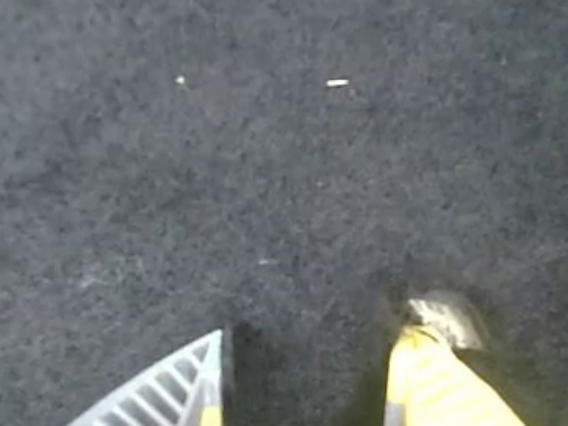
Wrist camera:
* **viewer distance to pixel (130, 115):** 11 centimetres.
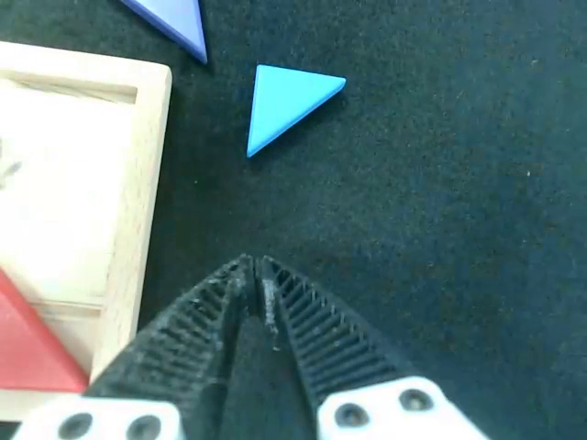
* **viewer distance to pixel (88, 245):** 15 centimetres.
